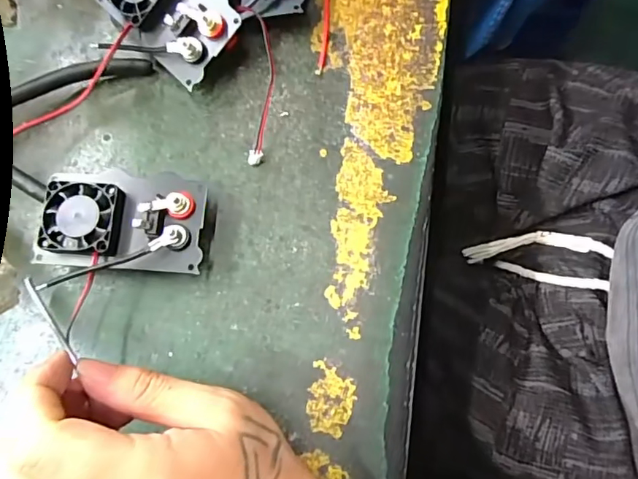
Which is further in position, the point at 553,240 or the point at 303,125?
the point at 553,240

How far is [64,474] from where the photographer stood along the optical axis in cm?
17.0

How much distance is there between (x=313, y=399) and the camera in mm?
278

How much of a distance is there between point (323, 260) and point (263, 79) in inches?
5.03

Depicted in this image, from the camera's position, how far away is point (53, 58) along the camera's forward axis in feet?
1.090

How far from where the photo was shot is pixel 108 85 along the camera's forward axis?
32.7cm

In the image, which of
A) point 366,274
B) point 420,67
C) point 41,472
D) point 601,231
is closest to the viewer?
point 41,472

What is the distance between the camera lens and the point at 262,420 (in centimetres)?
22.7

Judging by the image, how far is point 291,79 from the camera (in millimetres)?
326

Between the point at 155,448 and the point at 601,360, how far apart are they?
1.025 feet

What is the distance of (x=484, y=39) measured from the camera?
75.1 cm

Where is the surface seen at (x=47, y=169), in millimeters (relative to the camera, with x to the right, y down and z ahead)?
(-172, -44, 312)

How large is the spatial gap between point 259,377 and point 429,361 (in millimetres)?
171

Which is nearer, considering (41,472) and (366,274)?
(41,472)

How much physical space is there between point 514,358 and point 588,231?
0.116 metres

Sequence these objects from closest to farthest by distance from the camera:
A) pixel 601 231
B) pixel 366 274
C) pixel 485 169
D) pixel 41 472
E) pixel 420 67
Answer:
pixel 41 472 < pixel 366 274 < pixel 420 67 < pixel 601 231 < pixel 485 169

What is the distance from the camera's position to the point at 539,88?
427mm

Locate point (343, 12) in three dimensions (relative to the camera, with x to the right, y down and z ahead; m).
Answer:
(0.017, -0.154, 0.336)

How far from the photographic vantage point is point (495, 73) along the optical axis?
454mm

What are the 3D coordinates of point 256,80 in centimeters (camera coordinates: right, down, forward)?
(-4.1, -10.5, 32.6)

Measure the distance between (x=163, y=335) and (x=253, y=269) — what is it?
64 mm

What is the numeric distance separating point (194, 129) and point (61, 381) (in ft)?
0.580

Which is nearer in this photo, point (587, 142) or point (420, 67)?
point (420, 67)
